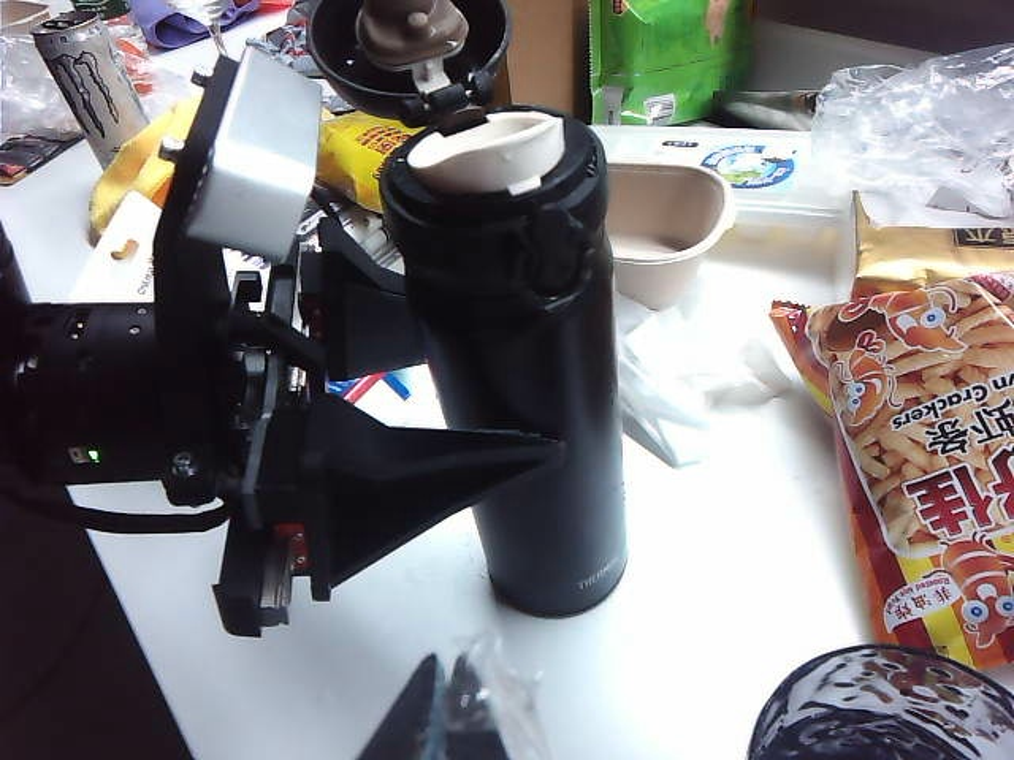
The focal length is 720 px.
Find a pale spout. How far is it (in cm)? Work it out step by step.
Pixel: (499, 146)
Edges: (409, 152), (563, 152)
Apparent span = 563 − 409 = 154 px
Real span ≈ 4.1 cm
Distance = focal length × real span / apparent span = 720 × 4.1 / 154 = 19.2 cm
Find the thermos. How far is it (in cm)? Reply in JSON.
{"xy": [531, 357], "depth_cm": 20.8}
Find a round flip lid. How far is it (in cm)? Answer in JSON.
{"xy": [409, 48], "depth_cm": 21.1}
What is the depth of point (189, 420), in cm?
19.3
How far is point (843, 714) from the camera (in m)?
0.215
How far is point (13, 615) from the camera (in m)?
1.205
